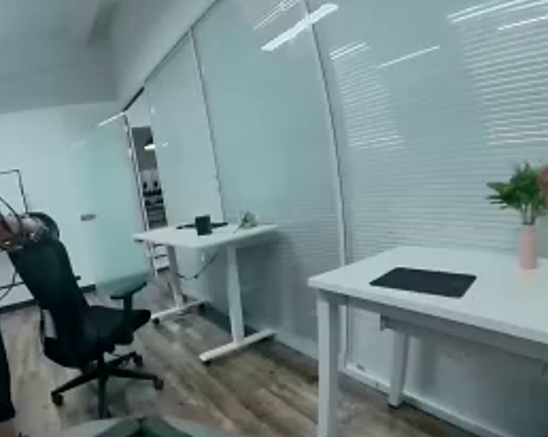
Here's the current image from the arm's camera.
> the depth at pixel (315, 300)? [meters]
1.995 m or so.
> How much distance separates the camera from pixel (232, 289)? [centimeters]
Looks like 209.7 cm.
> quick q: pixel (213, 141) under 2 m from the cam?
no
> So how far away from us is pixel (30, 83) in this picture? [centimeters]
It's roughly 365.2 cm from the lens.
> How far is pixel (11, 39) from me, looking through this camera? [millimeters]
Estimated at 3237 mm.
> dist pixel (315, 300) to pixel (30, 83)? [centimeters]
Roughly 475.7 cm.
